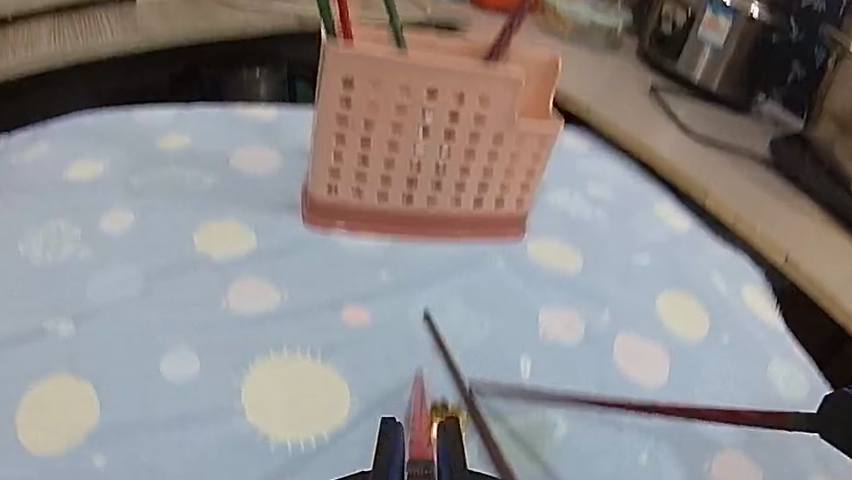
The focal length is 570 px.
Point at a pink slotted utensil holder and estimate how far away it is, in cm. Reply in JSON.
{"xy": [430, 139], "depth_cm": 38.6}
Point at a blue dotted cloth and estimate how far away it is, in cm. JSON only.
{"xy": [145, 363], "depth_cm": 29.7}
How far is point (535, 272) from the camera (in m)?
0.434
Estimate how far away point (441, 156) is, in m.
0.398
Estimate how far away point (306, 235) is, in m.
0.410
